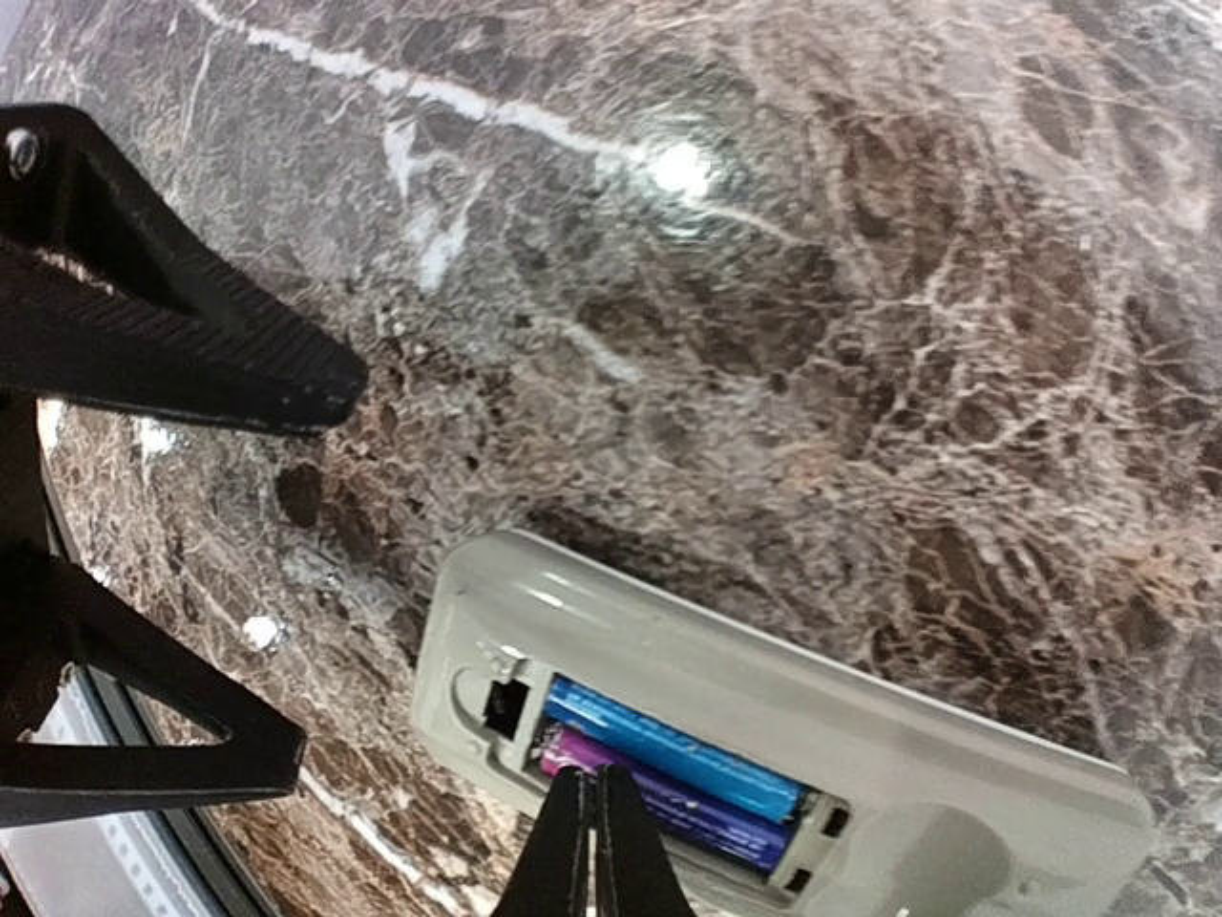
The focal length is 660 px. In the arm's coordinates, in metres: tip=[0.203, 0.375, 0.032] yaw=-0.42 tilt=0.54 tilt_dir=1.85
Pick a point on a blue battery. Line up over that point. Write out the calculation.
Blue battery: at (736, 782)
Going straight down, the gripper lands at: (640, 733)
Error right in the picture ≈ 0.021 m
Error up in the picture ≈ 0.004 m
Picture right, in the arm's axes = (cos(yaw), sin(yaw)) = (cos(-0.42), sin(-0.42)) = (0.913, -0.408)
Picture up, in the arm's axes = (-sin(yaw), cos(yaw)) = (0.408, 0.913)
Move = error right × picture right + error up × picture up = 0.021 × (0.913, -0.408) + 0.004 × (0.408, 0.913) = (0.021, -0.005) m
Target = tip + move = (0.203, 0.375) + (0.021, -0.005) = (0.224, 0.370) m
Length of the move = √(0.021² + (-0.005)²) = 0.022 m
Already lined up (within 0.02 m)? 0.022 ≥ 0.02, so no
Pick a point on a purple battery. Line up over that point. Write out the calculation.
Purple battery: at (690, 812)
Going straight down, the gripper lands at: (640, 733)
Error right in the picture ≈ 0.014 m
Error up in the picture ≈ -0.002 m
Picture right, in the arm's axes = (cos(yaw), sin(yaw)) = (cos(-0.42), sin(-0.42)) = (0.913, -0.408)
Picture up, in the arm's axes = (-sin(yaw), cos(yaw)) = (0.408, 0.913)
Move = error right × picture right + error up × picture up = 0.014 × (0.913, -0.408) + (-0.002) × (0.408, 0.913) = (0.012, -0.008) m
Target = tip + move = (0.203, 0.375) + (0.012, -0.008) = (0.215, 0.367) m
Length of the move = √(0.012² + (-0.008)²) = 0.014 m
Already lined up (within 0.02 m)? 0.014 < 0.02, so yes
